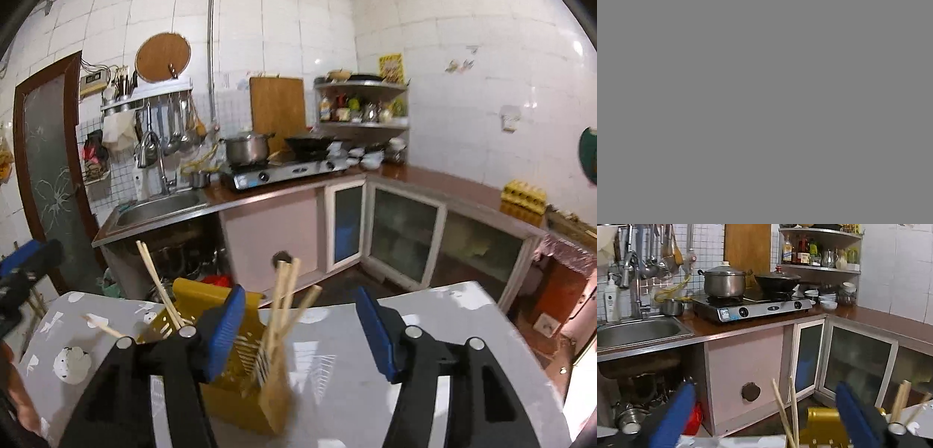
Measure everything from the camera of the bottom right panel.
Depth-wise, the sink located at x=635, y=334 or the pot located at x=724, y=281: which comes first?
The sink
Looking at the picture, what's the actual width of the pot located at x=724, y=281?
233mm
